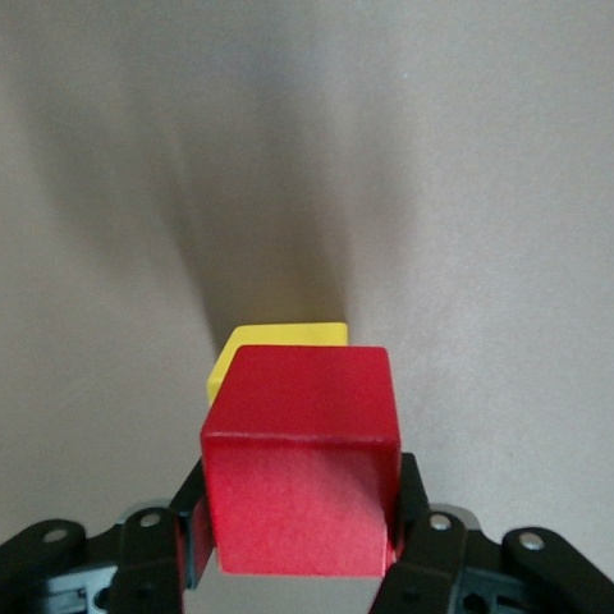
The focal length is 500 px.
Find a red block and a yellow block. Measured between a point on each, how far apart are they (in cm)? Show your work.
Red block: at (299, 434), depth ≈ 11.9 cm
Yellow block: at (322, 333), depth ≈ 19.9 cm
Gap in the image plane ≈ 2.1 cm
Depth gap = 19.9 - 11.9 = 8.0 cm
Straight-line distance = √(gap in the image plane² + depth gap²) = √(2.1² + 8.0²) = 8.3 cm
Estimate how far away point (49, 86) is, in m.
0.182
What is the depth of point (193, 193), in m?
0.194
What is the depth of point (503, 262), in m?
0.198
